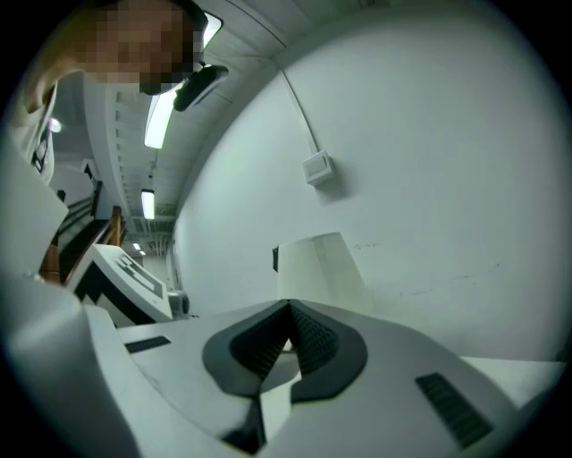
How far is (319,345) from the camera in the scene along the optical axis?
0.220 feet

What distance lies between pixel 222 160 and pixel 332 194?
94.8cm

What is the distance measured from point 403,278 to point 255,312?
381 millimetres

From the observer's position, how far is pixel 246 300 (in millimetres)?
725

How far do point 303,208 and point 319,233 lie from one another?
0.349 feet

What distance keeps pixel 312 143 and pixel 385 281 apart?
1.648 feet

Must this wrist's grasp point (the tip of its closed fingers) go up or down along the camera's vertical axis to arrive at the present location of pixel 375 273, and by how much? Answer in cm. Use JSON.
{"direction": "down", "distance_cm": 6.5}

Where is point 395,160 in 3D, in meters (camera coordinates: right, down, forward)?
(0.292, -0.189, 0.284)

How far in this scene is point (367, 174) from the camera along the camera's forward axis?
337mm

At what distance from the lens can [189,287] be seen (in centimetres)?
175.9

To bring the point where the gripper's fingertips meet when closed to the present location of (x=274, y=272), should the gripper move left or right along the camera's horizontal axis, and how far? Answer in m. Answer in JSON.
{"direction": "left", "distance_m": 0.048}

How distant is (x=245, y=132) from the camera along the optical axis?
73.4 centimetres

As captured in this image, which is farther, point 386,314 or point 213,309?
point 213,309

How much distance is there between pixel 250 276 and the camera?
68.8 centimetres

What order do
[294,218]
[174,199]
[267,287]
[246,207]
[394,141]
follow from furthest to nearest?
[174,199] → [246,207] → [267,287] → [294,218] → [394,141]

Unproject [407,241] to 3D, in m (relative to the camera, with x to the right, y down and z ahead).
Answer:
(0.304, 0.027, 0.274)

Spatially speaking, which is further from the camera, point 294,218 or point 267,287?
point 267,287

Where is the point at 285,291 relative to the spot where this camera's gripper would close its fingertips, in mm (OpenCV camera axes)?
(3, 63, 138)

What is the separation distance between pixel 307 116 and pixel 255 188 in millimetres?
405

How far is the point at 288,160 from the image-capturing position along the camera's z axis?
518mm

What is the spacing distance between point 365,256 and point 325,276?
0.205 meters

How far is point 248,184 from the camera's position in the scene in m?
0.696

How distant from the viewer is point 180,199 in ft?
7.022

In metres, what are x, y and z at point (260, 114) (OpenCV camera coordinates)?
(-0.159, -0.684, 0.644)

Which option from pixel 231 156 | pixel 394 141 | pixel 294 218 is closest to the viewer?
pixel 394 141

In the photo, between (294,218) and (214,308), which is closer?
(294,218)

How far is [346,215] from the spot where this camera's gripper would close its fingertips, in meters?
0.343
